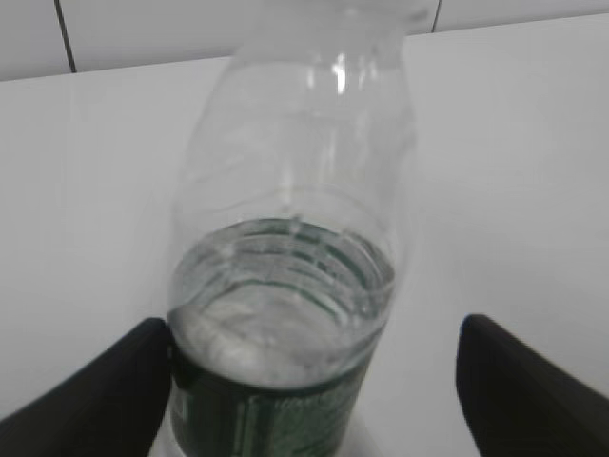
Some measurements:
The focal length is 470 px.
Roughly how far is the surface at x=487, y=254 from the surface at x=408, y=51 in the actual scene? Round it. Don't use digits. Answer: Twelve inches
does the camera sit more than 20 inches from the surface at x=466, y=137
Write 1 for yes and 0 for no. Answer: 0
Need to know if the surface at x=487, y=254 is further from the camera than the surface at x=408, y=51. Write 1 for yes and 0 for no. Answer: 0
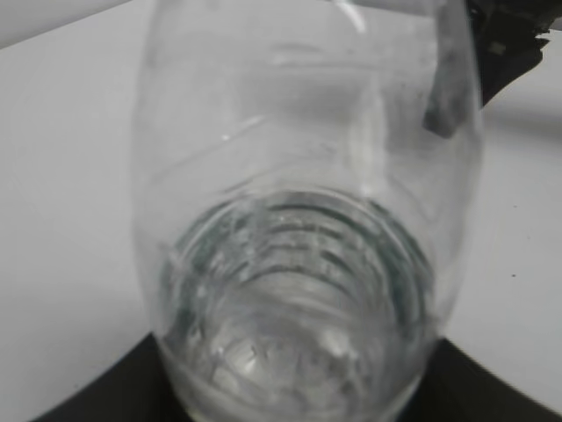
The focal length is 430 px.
Roughly how far is the surface at x=124, y=213 from the surface at x=6, y=385 in the actual scene? Round it. Don't use digits. Answer: Four inches
does the camera sit more than 3 inches from the surface at x=6, y=385
Write 1 for yes and 0 for no. Answer: 1
Need to know if the surface at x=3, y=20 is further from the camera than the surface at x=119, y=199. Write 1 for yes and 0 for no. Answer: 1
